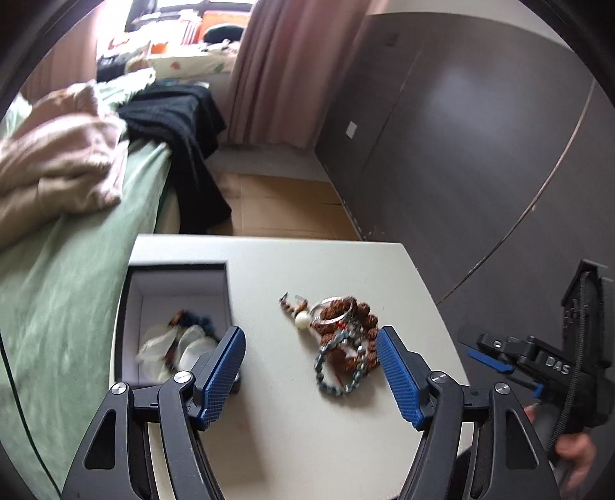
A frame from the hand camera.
Q1. Say whether the surface at [121, 172] is located less than 6.6 inches from the camera that shot this. Answer yes or no.
A1. No

Q2. Check: the surface at [401, 245] nearer than 21 inches to camera? Answer yes or no.
A2. Yes

Q3. Which is nearer to the camera, would you say: the surface at [426, 355] or the surface at [362, 269]?
A3. The surface at [426, 355]

